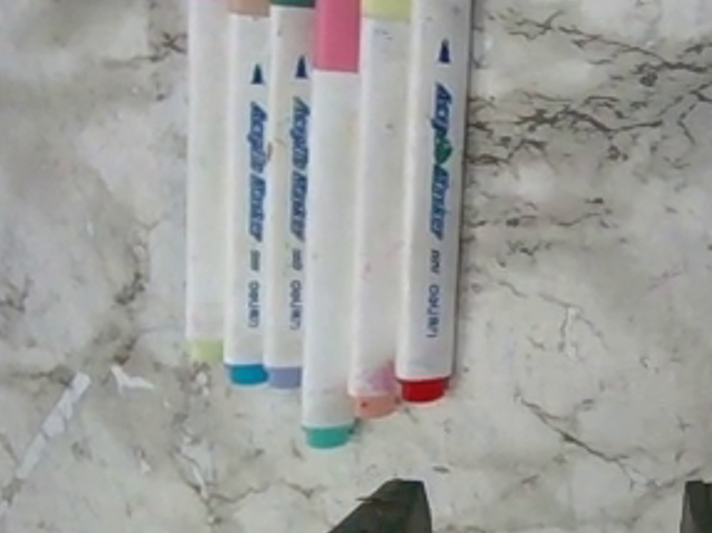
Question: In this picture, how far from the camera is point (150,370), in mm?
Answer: 329 mm

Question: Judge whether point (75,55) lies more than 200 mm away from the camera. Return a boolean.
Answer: true

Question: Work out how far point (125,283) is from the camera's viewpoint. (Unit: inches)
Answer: 12.9 in

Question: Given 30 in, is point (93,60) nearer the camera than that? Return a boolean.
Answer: true

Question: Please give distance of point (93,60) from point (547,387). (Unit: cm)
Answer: 15.7 cm

